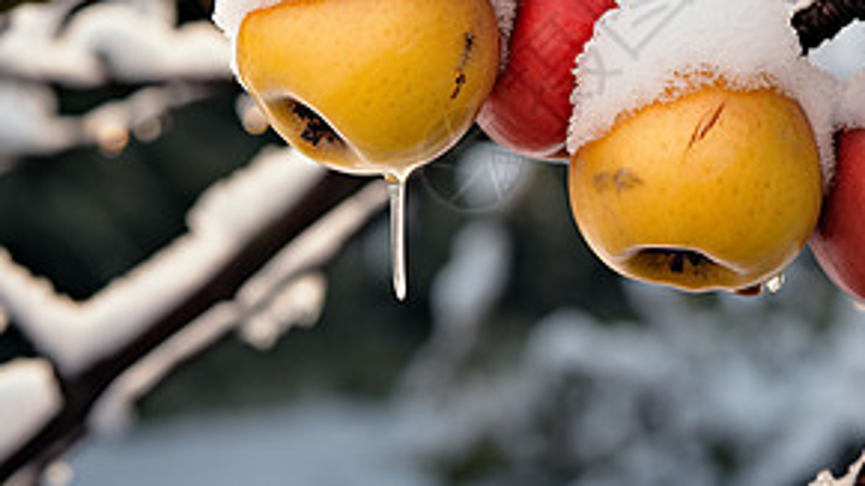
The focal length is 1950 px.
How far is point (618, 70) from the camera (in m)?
0.547
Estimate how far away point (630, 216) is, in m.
0.537
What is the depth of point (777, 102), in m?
0.551
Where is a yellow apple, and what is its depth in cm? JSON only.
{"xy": [374, 70], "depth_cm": 52.7}
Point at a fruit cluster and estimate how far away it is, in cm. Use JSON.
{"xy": [645, 114], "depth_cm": 54.3}
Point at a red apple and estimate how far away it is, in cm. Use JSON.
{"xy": [553, 46], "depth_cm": 55.4}
